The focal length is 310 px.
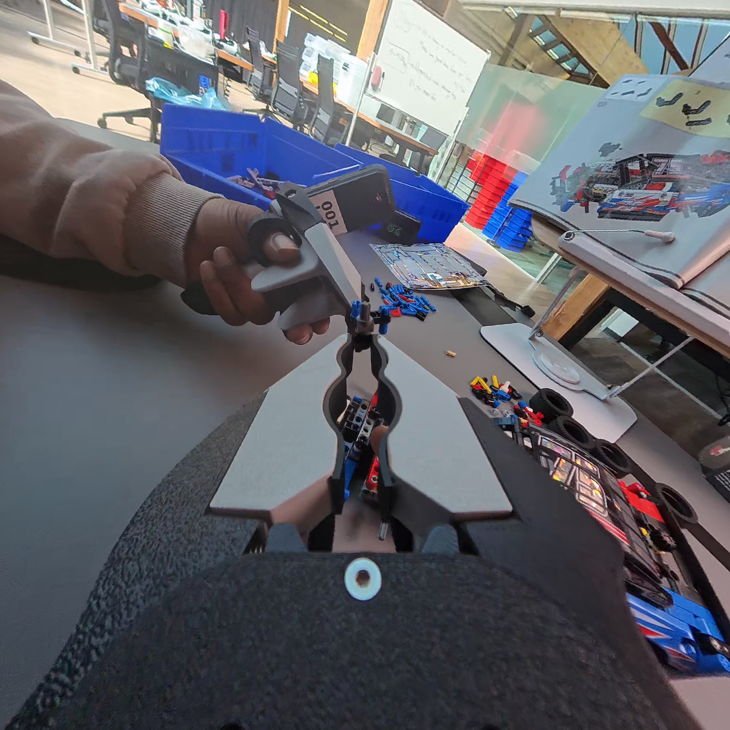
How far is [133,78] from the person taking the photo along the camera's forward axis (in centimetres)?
214.8

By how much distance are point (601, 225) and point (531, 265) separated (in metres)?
4.78

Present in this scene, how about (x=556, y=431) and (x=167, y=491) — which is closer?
(x=167, y=491)

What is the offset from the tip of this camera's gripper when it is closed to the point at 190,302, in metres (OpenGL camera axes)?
(-0.145, 0.037, -0.102)

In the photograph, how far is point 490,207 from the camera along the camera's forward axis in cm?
489.4

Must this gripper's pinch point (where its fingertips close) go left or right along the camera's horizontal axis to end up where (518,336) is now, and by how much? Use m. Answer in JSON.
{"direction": "right", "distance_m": 0.256}

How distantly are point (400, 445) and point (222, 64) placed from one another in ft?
10.41

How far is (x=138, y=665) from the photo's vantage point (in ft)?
0.13

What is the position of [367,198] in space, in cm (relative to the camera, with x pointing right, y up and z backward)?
(0.2, 14.7, -27.0)

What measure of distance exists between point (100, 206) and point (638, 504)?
45.6 cm

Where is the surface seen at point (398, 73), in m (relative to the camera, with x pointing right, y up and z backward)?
(0.264, 2.306, -2.426)

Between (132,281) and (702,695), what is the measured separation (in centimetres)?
52.2

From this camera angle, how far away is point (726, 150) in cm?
31.2

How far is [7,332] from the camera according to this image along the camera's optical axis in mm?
207

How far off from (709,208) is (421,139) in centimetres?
410.5

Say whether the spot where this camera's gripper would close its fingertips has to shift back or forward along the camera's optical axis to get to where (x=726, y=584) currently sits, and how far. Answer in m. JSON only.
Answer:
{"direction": "forward", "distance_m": 0.121}

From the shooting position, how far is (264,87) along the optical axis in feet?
13.98

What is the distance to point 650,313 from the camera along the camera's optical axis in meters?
1.37

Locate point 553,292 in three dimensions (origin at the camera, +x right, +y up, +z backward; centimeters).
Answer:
(231.1, 88.8, -375.6)

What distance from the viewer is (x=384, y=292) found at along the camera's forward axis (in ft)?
1.49

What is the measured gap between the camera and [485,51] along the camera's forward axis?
244.9 cm

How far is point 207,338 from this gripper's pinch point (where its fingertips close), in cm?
17.9

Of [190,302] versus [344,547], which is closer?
[344,547]

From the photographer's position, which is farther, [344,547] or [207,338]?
[207,338]

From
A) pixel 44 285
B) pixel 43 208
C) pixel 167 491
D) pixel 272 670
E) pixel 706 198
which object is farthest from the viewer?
pixel 706 198

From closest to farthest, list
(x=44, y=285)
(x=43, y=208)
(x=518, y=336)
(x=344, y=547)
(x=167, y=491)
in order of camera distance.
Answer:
(x=167, y=491), (x=344, y=547), (x=43, y=208), (x=44, y=285), (x=518, y=336)

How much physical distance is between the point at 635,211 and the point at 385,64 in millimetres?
2952
